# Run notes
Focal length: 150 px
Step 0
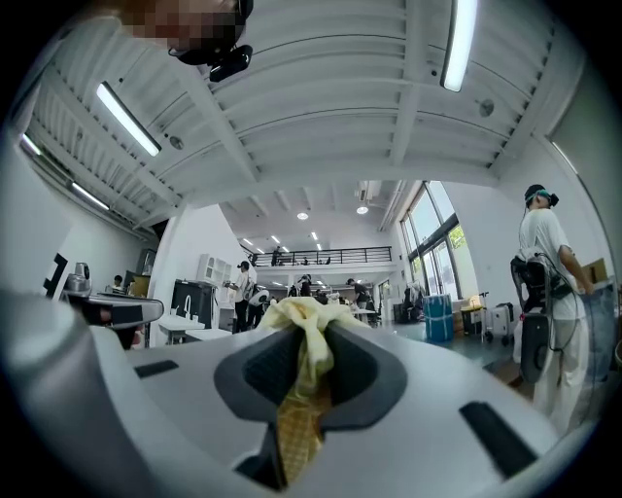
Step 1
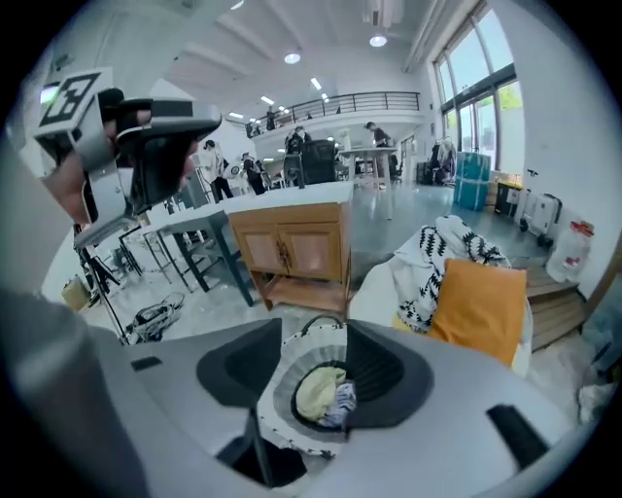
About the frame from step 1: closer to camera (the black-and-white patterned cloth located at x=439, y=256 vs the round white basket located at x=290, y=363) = round white basket
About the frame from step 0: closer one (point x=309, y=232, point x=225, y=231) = point x=225, y=231
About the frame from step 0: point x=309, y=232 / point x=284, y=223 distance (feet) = 4.9
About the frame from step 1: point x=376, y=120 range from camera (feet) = 14.9
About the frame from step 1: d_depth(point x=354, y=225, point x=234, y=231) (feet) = 2.6
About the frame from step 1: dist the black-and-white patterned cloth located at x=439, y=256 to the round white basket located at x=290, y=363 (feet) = 2.7
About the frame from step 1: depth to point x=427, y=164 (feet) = 13.6
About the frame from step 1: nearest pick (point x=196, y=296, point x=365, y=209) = point x=196, y=296
